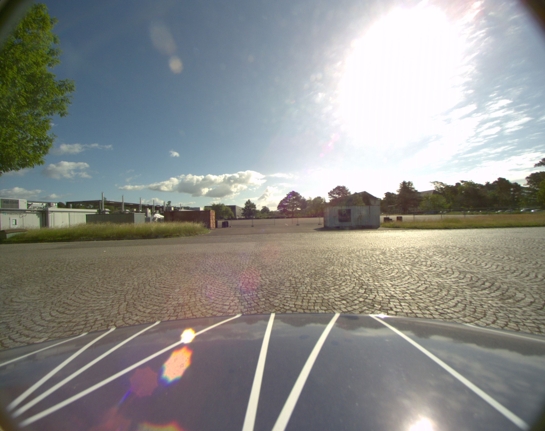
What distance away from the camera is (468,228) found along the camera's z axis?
60.2ft

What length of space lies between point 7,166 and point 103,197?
57377 millimetres

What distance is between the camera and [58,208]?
36.3 metres

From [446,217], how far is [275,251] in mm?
24825

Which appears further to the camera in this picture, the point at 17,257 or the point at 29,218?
the point at 29,218

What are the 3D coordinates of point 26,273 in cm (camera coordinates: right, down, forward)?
(-859, 194, 664)

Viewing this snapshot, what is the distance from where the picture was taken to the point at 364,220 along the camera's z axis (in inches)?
889

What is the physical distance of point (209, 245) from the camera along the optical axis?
11.5 m

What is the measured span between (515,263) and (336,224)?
1662 cm

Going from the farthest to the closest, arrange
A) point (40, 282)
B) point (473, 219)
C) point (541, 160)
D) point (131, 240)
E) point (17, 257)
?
point (541, 160), point (473, 219), point (131, 240), point (17, 257), point (40, 282)

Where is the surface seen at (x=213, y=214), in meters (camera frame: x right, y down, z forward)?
(-8.30, -0.38, 26.45)

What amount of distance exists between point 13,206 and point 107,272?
43539 mm

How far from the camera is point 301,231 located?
806 inches

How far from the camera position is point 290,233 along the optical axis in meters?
18.4

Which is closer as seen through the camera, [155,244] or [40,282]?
[40,282]

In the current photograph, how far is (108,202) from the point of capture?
55.4 m

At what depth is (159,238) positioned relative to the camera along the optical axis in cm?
1737

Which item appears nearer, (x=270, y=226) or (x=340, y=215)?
(x=340, y=215)

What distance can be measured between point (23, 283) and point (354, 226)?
23.9 metres

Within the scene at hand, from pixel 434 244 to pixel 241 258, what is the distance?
956cm

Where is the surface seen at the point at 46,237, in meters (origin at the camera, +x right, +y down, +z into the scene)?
(-20.76, 1.85, 17.48)

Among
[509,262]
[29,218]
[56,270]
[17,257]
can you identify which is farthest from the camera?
[29,218]

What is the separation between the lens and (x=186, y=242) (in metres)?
13.4
